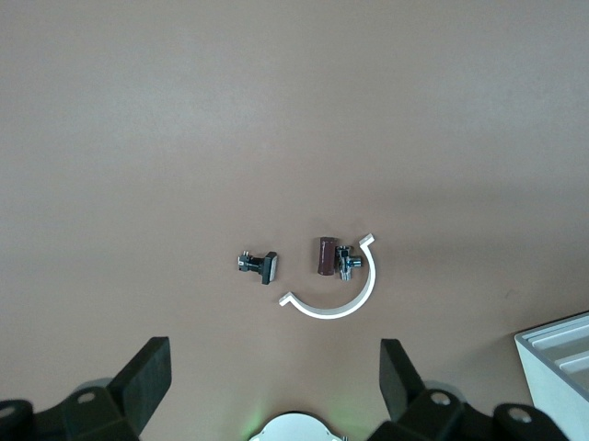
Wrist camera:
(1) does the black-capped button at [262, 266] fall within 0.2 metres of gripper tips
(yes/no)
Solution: no
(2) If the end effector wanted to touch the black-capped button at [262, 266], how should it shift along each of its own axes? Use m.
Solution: left: 0.049 metres; down: 0.048 metres; forward: 0.435 metres
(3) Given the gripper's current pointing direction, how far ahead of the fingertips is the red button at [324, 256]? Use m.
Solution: roughly 0.427 metres
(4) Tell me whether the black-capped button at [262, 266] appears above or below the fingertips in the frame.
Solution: above
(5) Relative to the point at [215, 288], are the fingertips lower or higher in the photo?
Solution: lower
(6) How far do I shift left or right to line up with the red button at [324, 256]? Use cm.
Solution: right: 5.4 centimetres
